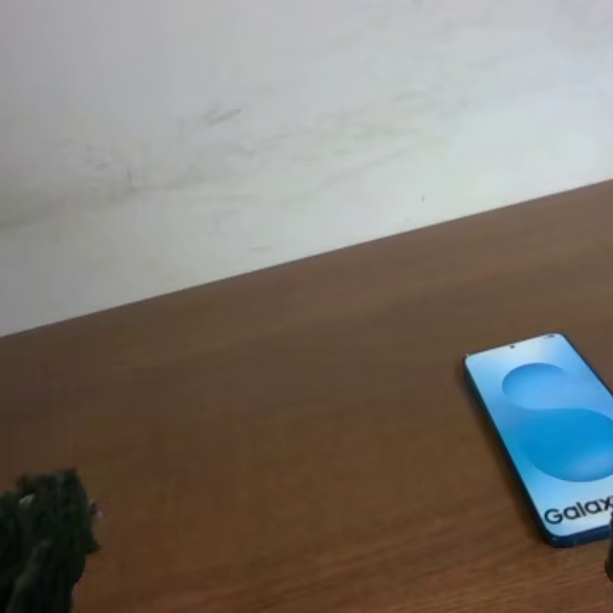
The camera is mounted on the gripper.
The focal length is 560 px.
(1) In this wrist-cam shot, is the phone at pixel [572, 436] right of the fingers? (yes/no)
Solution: Yes.
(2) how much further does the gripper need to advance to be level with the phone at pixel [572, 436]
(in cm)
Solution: About 17.7 cm.
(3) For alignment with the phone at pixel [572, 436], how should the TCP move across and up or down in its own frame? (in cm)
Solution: Right by 12.0 cm; down by 13.0 cm.
